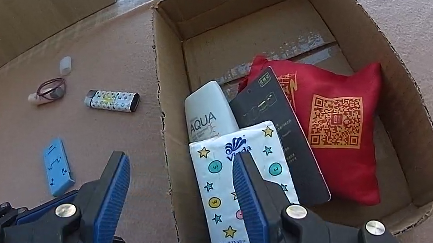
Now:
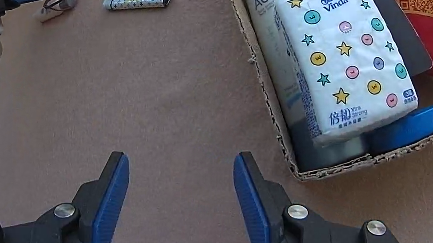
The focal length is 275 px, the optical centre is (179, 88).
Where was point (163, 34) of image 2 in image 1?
[129, 138]
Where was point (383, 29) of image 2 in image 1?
[282, 172]
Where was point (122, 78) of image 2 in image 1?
[96, 172]
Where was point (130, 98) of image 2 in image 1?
hidden
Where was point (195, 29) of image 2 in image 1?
[154, 136]
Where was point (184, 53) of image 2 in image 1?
[144, 158]
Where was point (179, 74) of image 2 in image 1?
[139, 176]
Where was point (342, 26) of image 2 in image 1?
hidden
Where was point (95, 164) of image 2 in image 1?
hidden
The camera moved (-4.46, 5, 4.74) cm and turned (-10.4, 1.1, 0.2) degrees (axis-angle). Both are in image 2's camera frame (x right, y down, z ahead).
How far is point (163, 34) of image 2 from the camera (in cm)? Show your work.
Same point in image 1: (129, 138)
Lens distortion: small
Corrected for the turn = (129, 138) rotated by (10.4, -1.1, -0.2) degrees = (124, 88)
Shift in y = 88 - 34 = 54 px
Pixels from centre = 88 - 88 = 0 px
Depth = (focal length * move down - pixels from centre * move ahead) / shift = (275 * 5 - 0 * 4.74) / 54 = (1375 - 0) / 54 = 1375 / 54 = 25.5 cm
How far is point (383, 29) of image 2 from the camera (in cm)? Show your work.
Same point in image 1: (282, 172)
Lens distortion: too large to triangulate
Depth by eye: about 10.4 cm
